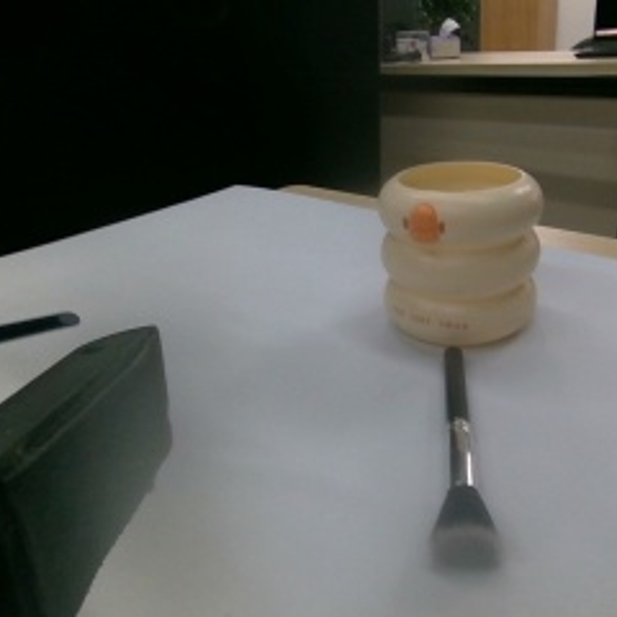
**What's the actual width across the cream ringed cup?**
Looks like 0.097 m.

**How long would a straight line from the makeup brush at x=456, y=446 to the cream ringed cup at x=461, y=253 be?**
It comes to 0.116 m.

